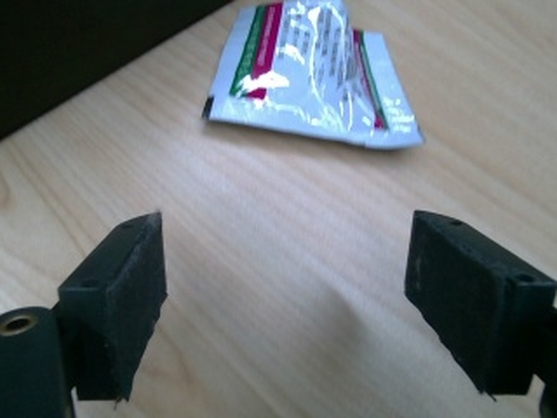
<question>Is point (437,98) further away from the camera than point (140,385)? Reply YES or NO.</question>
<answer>YES</answer>
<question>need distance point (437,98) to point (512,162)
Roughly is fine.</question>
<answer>From point (437,98) to point (512,162) it is 41 mm.</answer>
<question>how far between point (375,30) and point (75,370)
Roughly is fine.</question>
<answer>Taking depth into account, point (375,30) and point (75,370) are 185 mm apart.</answer>
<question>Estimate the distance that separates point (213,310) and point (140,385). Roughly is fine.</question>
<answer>Point (140,385) lies at a distance from point (213,310) of about 28 mm.</answer>
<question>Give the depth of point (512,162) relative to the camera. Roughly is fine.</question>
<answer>The camera sees point (512,162) at a depth of 163 mm.</answer>
